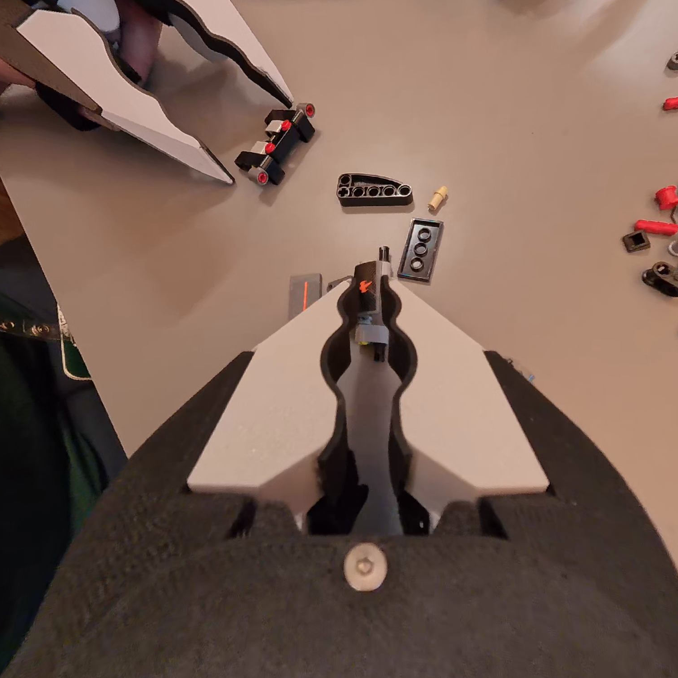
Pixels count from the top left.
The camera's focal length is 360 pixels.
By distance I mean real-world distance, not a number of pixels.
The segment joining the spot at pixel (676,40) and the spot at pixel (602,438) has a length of twenty-one centimetres.
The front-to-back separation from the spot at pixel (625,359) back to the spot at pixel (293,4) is ten centimetres.
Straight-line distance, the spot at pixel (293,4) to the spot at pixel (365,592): thirty-three centimetres.
